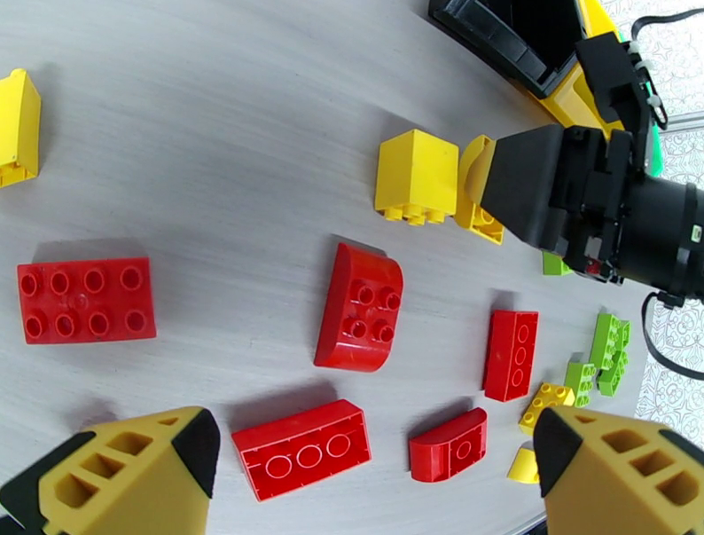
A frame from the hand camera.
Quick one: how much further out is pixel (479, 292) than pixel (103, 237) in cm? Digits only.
11.8

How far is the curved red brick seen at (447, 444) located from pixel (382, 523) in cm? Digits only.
7.6

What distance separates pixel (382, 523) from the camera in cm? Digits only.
20.7

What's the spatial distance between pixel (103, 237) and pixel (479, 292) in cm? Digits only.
22.9

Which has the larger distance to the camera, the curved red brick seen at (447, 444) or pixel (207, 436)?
curved red brick seen at (447, 444)

